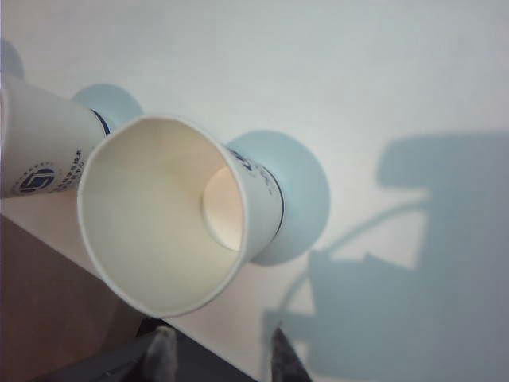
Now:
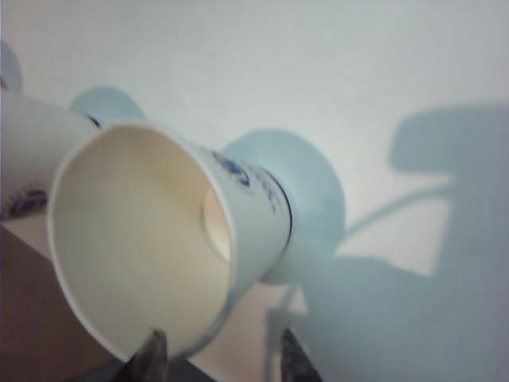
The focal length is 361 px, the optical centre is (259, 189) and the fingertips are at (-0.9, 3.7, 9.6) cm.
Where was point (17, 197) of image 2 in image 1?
[30, 174]
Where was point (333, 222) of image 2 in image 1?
[320, 216]
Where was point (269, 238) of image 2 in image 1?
[267, 228]
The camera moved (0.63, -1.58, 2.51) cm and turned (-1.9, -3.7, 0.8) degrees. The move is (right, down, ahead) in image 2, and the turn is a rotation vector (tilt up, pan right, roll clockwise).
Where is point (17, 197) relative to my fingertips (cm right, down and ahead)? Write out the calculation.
In image 1: (30, 174)
Lens distortion: small
With the camera's turn undone = (30, 174) rotated by (1.9, 3.7, -0.8) degrees = (61, 166)
Parallax in x = 61 - 17 = 44 px
Pixels from centre = 61 - 259 = -198 px
Depth = (focal length * move right - pixels from centre * move ahead) / parallax = (361 * 0.63 - (-198) * 2.51) / 44 = (227.43 - (-496.98)) / 44 = 724.41 / 44 = 16.5 cm
Right of the camera = (x - centre x) * depth / focal length = (17 - 259) * 16.5 / 361 = -11.1 cm
Down from the camera = (y - centre y) * depth / focal length = (197 - 189) * 16.5 / 361 = 0.4 cm
Offset = (right, down, depth) - fingertips = (-11.1, 0.4, 16.5) - (-0.9, 3.7, 9.6) = (-10.2, -3.3, 6.9) cm
Between the fingers? no
